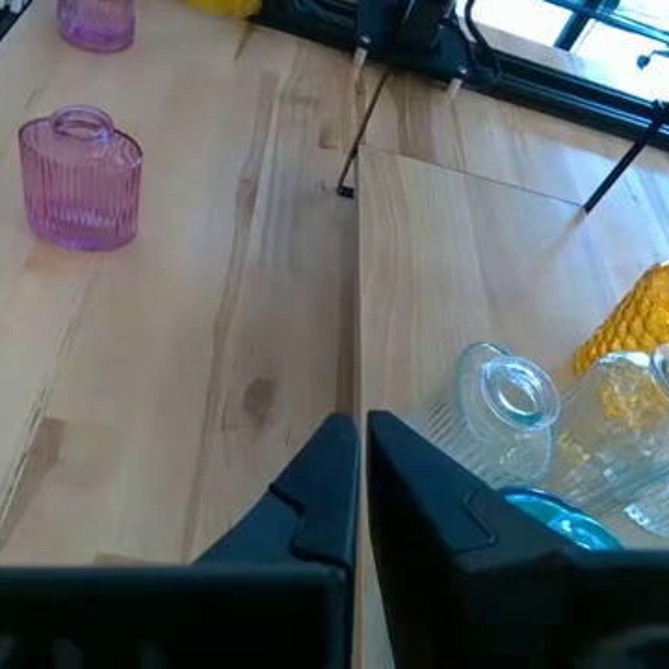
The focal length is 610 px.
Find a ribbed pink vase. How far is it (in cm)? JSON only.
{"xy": [78, 157], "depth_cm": 33.9}
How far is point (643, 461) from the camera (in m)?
0.267
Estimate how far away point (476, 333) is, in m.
0.373
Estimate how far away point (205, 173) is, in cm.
46.2
